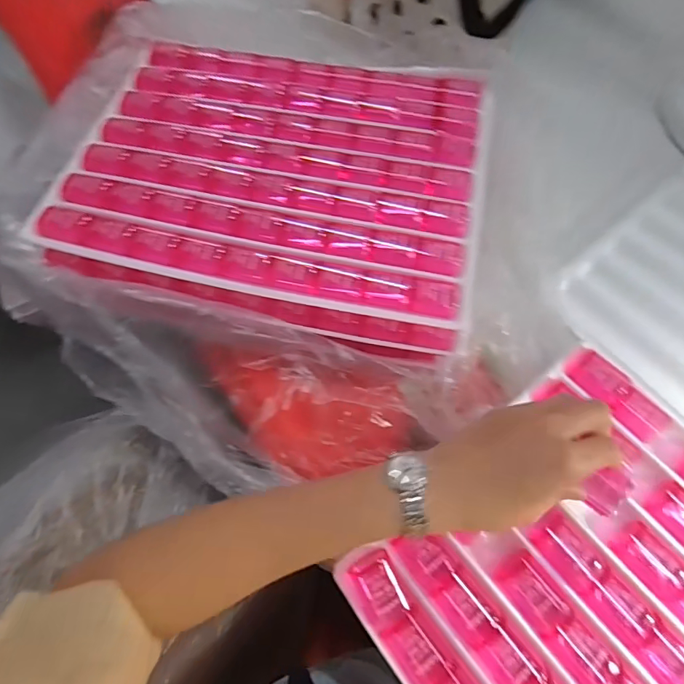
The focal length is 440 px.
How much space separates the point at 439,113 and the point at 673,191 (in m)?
0.272

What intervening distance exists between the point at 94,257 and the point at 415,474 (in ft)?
1.080

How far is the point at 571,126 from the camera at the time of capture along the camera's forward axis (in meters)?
0.593

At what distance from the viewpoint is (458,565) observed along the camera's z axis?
0.311 meters

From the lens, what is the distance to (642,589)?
311 mm

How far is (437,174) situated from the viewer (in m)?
0.418

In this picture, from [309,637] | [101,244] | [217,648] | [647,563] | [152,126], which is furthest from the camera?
[309,637]

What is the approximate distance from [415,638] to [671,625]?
0.590ft

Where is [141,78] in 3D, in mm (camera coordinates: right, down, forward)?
(-216, -285, 476)

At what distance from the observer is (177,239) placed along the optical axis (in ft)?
1.245

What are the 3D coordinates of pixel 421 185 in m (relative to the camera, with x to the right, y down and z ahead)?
(0.074, -0.146, 0.411)

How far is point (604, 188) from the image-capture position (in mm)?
516

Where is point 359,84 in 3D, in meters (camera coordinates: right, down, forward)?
(0.018, -0.277, 0.473)

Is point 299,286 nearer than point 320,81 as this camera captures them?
Yes

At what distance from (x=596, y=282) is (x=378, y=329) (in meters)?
0.250

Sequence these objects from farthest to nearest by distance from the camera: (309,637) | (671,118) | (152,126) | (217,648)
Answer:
1. (309,637)
2. (217,648)
3. (671,118)
4. (152,126)

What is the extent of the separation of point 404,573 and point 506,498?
0.115 meters

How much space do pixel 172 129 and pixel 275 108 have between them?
0.351ft

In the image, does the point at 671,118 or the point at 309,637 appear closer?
the point at 671,118

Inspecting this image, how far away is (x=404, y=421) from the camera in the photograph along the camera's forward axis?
0.392 metres

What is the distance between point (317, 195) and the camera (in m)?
0.407

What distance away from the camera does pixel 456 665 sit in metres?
0.290

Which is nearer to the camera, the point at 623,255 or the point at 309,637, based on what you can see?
the point at 623,255
